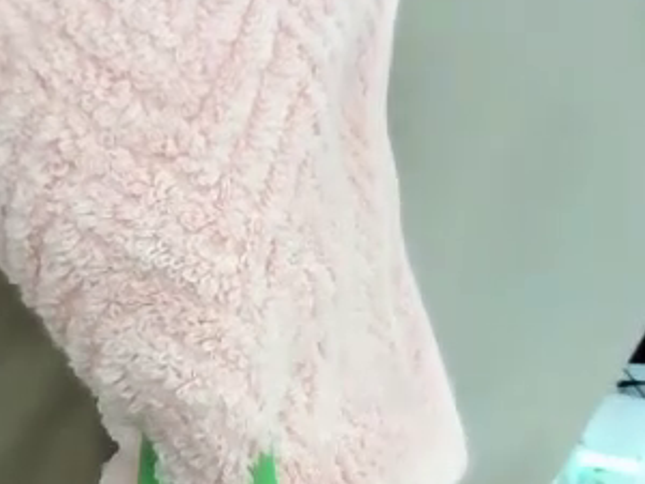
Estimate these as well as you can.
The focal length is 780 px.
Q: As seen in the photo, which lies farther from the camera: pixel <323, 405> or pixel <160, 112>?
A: Pixel <323, 405>
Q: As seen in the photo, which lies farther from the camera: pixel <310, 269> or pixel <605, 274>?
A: Pixel <605, 274>
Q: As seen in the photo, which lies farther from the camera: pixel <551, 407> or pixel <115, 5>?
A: Pixel <551, 407>
